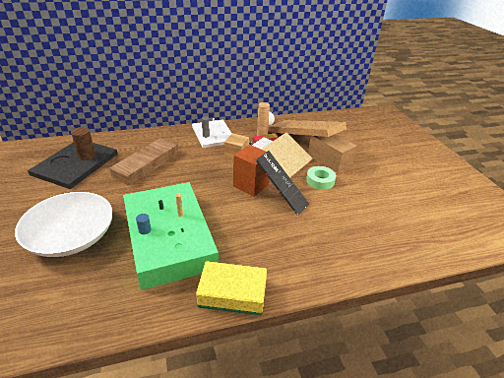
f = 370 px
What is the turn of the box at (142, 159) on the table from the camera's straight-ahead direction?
30 deg

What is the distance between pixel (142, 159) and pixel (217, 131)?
223 mm

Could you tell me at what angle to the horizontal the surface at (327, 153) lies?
90 deg

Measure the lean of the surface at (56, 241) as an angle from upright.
90 deg

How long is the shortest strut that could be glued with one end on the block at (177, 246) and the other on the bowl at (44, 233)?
22 mm

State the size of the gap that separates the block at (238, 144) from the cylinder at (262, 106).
83 mm

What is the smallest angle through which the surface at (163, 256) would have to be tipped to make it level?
0 deg

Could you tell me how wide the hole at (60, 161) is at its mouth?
42 mm

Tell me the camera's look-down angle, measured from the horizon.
38 deg

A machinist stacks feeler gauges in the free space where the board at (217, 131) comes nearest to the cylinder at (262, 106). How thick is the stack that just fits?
64 mm

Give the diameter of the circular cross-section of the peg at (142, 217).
21 mm

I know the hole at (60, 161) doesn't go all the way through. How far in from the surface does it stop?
4 mm

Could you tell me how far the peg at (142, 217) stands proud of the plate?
28 mm

